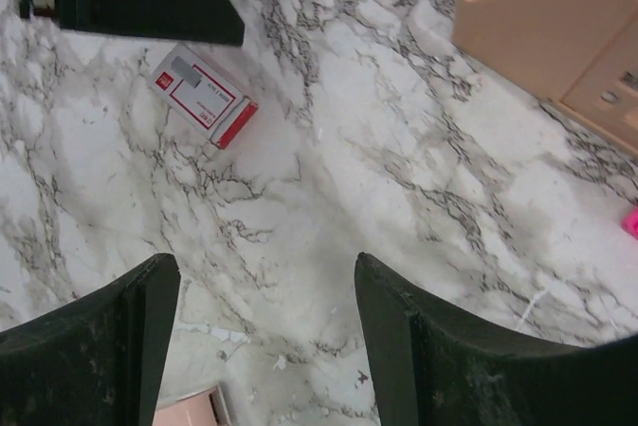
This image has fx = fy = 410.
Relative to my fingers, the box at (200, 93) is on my left.
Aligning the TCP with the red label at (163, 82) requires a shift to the left.
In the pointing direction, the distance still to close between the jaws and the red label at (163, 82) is one hundred sixty-one millimetres.
